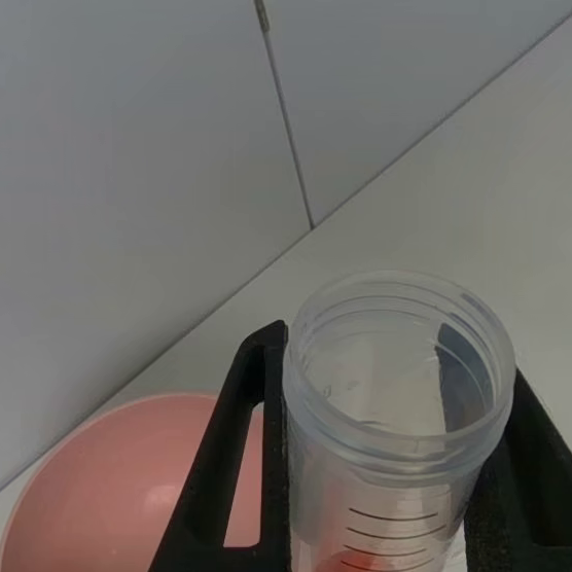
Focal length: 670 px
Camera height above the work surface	0.353m
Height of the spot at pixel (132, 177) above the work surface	0.128m
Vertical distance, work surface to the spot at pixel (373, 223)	0.000m
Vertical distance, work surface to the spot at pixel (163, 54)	0.174m
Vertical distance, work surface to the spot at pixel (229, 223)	0.056m
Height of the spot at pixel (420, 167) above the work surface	0.000m
